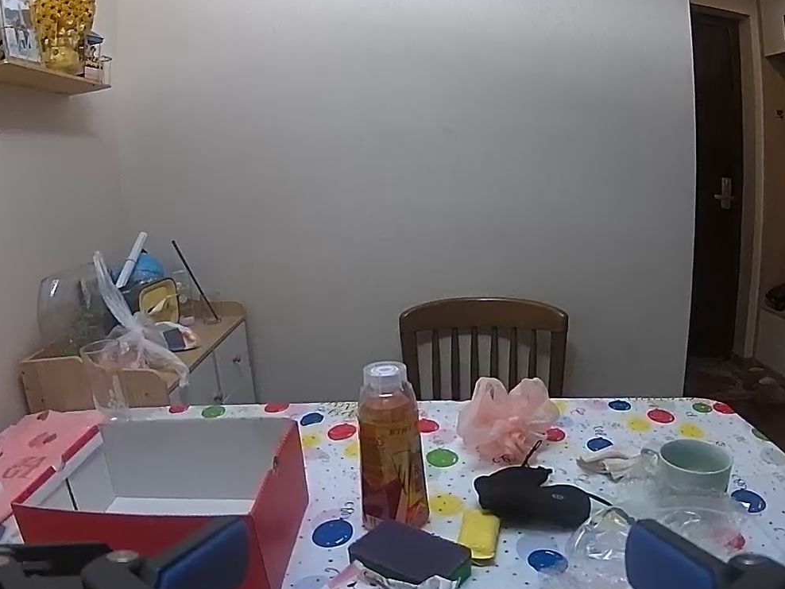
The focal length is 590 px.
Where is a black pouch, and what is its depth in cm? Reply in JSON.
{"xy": [534, 499], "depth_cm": 62.0}
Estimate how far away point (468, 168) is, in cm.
146.2
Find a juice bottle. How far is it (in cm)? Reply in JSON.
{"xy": [392, 459], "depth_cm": 58.8}
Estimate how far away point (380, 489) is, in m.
0.600
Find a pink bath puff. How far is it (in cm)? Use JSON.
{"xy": [506, 428], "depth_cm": 75.0}
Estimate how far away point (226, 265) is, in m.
1.510
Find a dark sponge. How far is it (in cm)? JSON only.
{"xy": [408, 551], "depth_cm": 54.7}
